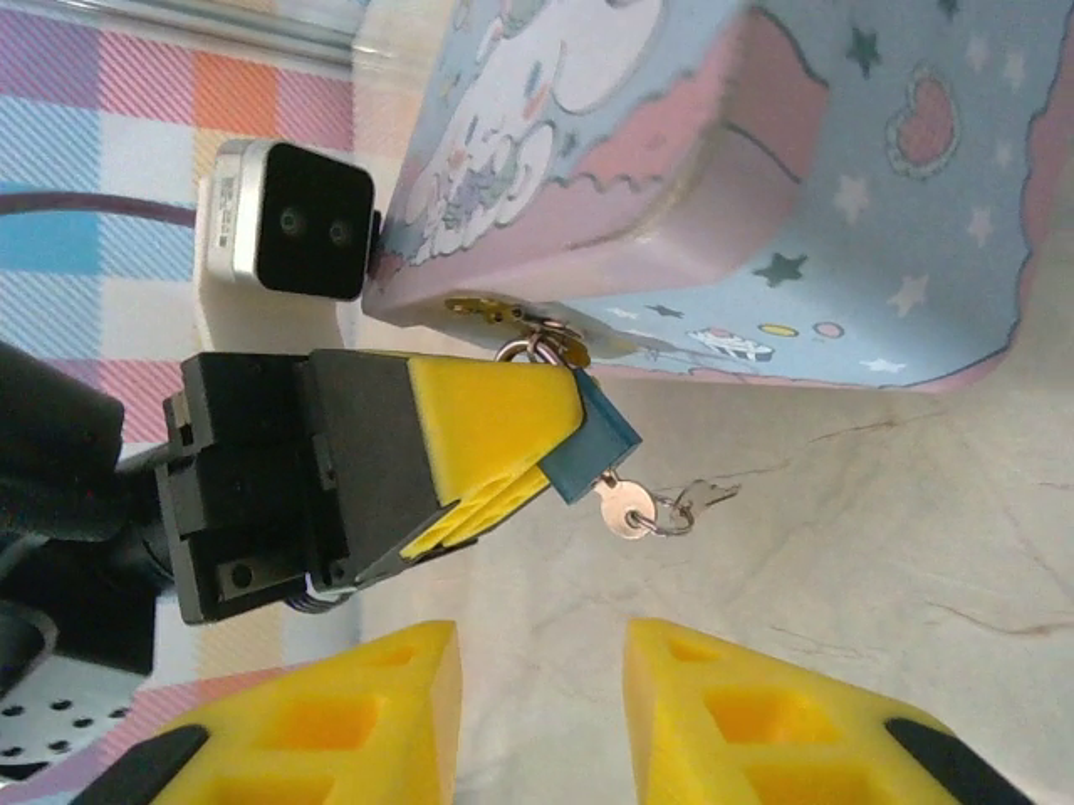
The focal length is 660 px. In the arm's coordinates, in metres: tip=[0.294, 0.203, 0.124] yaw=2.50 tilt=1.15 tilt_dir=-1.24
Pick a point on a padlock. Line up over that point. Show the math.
Padlock: at (589, 451)
Where the gripper would land: (989, 576)
Error right in the image: about -0.048 m
Error up in the image: about 0.029 m
Image right, in the arm's axes = (cos(yaw), sin(yaw)) = (cos(2.50), sin(2.50)) = (-0.801, 0.598)
Image up, in the arm's axes = (-sin(yaw), cos(yaw)) = (-0.598, -0.801)
Move = error right * image right + error up * image up = -0.048 * (-0.801, 0.598) + 0.029 * (-0.598, -0.801) = (0.021, -0.052) m
New position = tip + move = (0.294, 0.203) + (0.021, -0.052) = (0.315, 0.151) m
Distance to move = sqrt(0.021^2 + (-0.052)^2) = 0.056 m
Already lined up (within 0.02 m)? 0.056 >= 0.02, so no
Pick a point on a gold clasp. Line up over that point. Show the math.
Gold clasp: at (477, 309)
Where the gripper would land: (989, 576)
Error right in the image: about -0.059 m
Error up in the image: about 0.064 m
Image right, in the arm's axes = (cos(yaw), sin(yaw)) = (cos(2.50), sin(2.50)) = (-0.801, 0.598)
Image up, in the arm's axes = (-sin(yaw), cos(yaw)) = (-0.598, -0.801)
Move = error right * image right + error up * image up = -0.059 * (-0.801, 0.598) + 0.064 * (-0.598, -0.801) = (0.009, -0.087) m
New position = tip + move = (0.294, 0.203) + (0.009, -0.087) = (0.303, 0.116) m
Distance to move = sqrt(0.009^2 + (-0.087)^2) = 0.087 m
Already lined up (within 0.02 m)? 0.087 >= 0.02, so no
